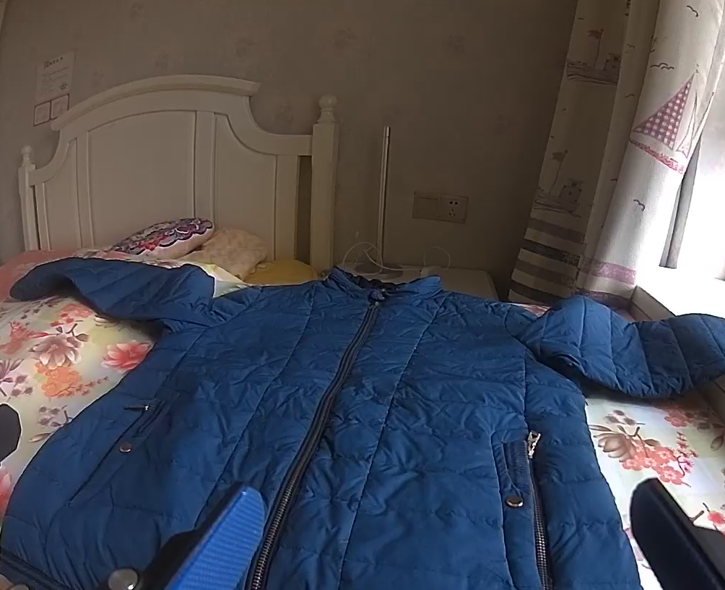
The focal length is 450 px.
Input: Verify: the point at column 89, row 382 has smaller depth from the camera than the point at column 649, row 56.
Output: yes
Input: Guess how far the point at column 121, row 204 is from the lens. In inches, please.
Output: Roughly 63.8 inches.
Input: The point at column 643, row 437 and the point at column 649, row 56: distance, in inches?
Output: roughly 25.7 inches
Input: which one is more distant the point at column 643, row 437 or the point at column 653, row 16
Output: The point at column 653, row 16 is farther.
Input: Does the point at column 705, row 323 fall at a range of less than 10 inches from the camera?
Output: no
Input: Could you estimate how far the point at column 443, row 574 is from the camera, in inches?
Output: Depth: 9.5 inches.
